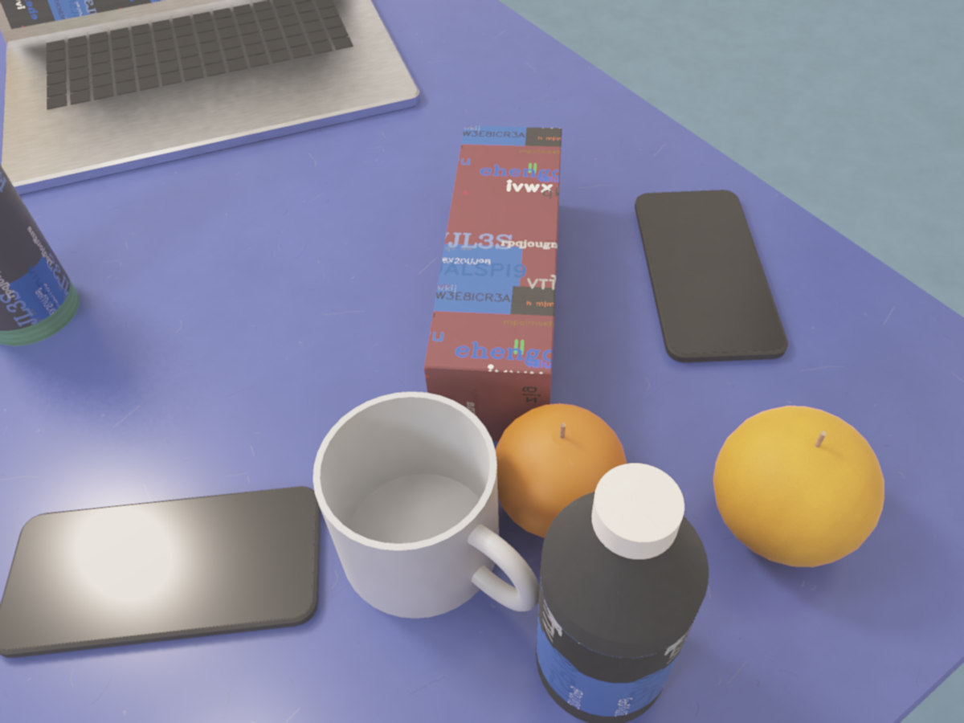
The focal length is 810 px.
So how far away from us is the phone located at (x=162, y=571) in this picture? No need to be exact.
Roughly 42 centimeters
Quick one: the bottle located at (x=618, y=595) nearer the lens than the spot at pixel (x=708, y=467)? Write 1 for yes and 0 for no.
1
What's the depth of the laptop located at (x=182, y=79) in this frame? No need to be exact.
Roughly 70 centimeters
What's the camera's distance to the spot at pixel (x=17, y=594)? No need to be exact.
Roughly 42 centimeters
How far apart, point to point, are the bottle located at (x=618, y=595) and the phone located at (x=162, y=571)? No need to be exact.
Roughly 25 centimeters
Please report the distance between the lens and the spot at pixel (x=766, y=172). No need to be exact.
Roughly 161 centimeters
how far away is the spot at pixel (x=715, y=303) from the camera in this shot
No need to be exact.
Roughly 53 centimeters
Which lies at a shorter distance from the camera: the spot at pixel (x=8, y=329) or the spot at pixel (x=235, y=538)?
The spot at pixel (x=235, y=538)
